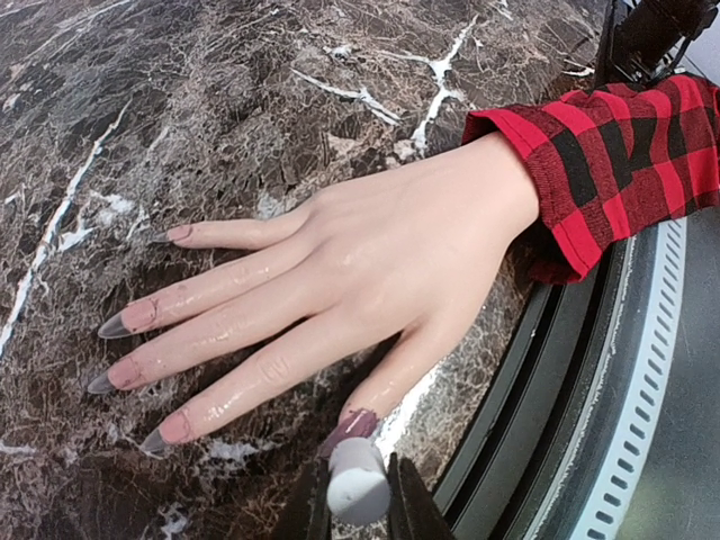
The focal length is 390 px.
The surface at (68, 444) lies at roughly 12.4 cm from the camera.
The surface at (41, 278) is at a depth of 14.3 cm.
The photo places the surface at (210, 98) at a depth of 19.0 cm.
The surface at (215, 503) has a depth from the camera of 13.0 cm.
